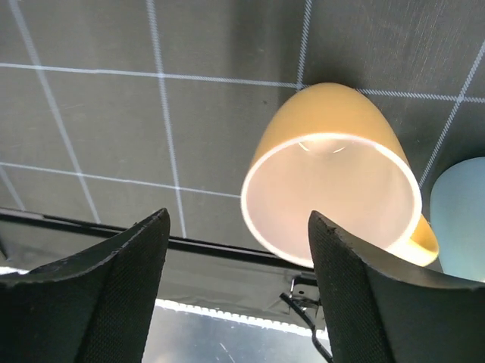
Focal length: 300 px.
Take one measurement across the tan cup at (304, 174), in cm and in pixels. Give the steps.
Physical span ≈ 6.9 cm
Edges: (246, 176), (411, 173)
Span in pixels = √((411 − 246)² + (176 − 173)²) = 165 px
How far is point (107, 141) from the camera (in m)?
0.274
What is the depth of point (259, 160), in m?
0.132
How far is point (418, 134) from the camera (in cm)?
21.1
